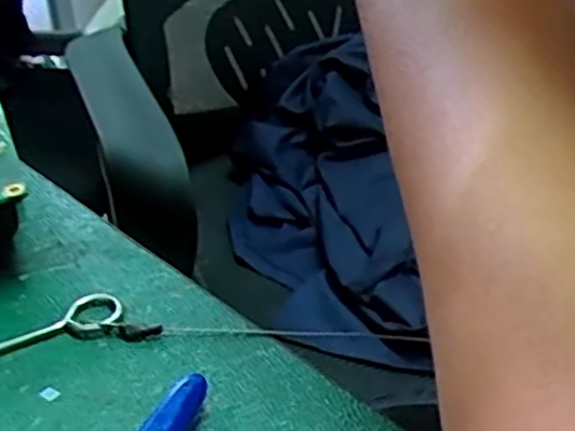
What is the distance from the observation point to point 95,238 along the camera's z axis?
309 mm

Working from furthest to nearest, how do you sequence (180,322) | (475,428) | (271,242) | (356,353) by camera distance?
1. (271,242)
2. (356,353)
3. (180,322)
4. (475,428)

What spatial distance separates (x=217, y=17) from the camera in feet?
2.982

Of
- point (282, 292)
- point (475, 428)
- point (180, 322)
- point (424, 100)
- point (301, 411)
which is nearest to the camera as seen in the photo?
point (475, 428)

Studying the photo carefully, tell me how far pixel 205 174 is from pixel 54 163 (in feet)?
0.643

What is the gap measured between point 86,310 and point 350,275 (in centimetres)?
44.5

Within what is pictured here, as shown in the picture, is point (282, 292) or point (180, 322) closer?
point (180, 322)

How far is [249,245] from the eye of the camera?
807mm

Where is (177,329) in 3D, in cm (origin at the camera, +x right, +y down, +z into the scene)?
(-3.6, 3.7, 26.5)

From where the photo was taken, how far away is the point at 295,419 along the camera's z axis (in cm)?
23.2

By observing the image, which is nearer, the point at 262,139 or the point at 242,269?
the point at 242,269

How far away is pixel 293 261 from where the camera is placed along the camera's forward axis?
77.1 centimetres

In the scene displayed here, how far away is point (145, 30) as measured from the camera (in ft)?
2.827

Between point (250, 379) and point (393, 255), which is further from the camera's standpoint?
point (393, 255)

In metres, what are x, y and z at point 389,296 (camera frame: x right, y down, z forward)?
(0.086, 0.068, 0.663)

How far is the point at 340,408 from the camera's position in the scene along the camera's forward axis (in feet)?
0.768

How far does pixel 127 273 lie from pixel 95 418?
6.7 centimetres

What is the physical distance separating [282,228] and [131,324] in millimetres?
554

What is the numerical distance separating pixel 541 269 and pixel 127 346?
0.551 ft

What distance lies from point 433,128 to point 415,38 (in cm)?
3.3

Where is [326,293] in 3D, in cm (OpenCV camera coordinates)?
(3.5, 7.0, 71.8)

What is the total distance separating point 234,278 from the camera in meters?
0.764

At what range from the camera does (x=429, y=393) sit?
0.631 m
